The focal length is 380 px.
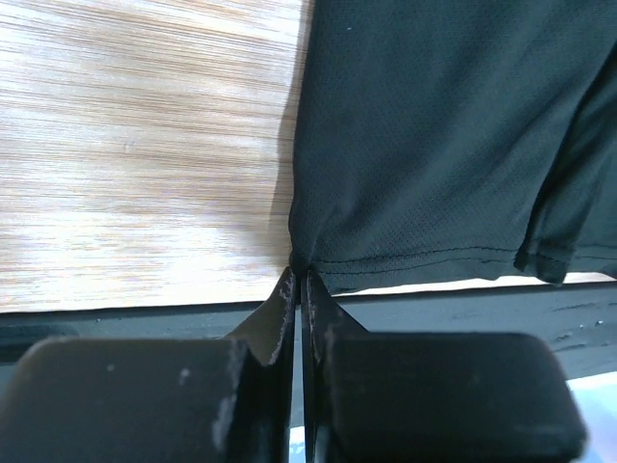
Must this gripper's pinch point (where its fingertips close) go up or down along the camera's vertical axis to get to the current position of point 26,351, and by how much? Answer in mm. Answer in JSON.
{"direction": "down", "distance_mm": 26}

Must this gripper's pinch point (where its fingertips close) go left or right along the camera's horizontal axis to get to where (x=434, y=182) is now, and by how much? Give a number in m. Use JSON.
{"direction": "right", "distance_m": 0.051}

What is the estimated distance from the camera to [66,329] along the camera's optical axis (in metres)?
0.139

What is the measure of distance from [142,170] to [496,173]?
5.15 inches

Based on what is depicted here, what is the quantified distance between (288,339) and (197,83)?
71 millimetres

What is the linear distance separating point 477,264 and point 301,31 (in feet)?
0.436

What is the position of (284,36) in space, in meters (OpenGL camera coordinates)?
(-0.007, 0.052, -0.100)

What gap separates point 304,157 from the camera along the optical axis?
12.2cm

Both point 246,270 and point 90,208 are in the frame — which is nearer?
point 90,208

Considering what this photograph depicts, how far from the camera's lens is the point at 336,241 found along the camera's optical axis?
0.478ft

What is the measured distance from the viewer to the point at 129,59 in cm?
9.3

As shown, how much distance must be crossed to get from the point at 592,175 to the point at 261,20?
149mm

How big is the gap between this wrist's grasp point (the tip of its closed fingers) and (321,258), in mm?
12

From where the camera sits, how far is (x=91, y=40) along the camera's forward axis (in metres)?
0.089

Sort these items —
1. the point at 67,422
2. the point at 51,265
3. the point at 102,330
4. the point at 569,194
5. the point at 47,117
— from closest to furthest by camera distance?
the point at 67,422, the point at 47,117, the point at 51,265, the point at 102,330, the point at 569,194

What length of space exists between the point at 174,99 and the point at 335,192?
0.060 metres

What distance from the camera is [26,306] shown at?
12.9 cm

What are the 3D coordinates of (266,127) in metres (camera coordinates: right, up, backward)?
(-0.013, 0.032, -0.114)

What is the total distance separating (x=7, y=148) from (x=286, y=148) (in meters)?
0.075

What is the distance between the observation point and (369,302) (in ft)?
0.584

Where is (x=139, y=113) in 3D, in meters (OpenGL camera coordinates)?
(-0.046, 0.032, -0.102)

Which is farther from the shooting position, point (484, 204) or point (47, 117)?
point (484, 204)

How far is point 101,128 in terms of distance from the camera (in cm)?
10.1

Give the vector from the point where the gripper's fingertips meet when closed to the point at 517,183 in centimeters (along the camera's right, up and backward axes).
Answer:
(9.0, 3.9, -0.7)

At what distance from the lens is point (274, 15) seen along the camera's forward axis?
0.315 ft

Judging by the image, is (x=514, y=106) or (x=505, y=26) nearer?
(x=505, y=26)

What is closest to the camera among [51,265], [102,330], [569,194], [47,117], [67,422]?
[67,422]
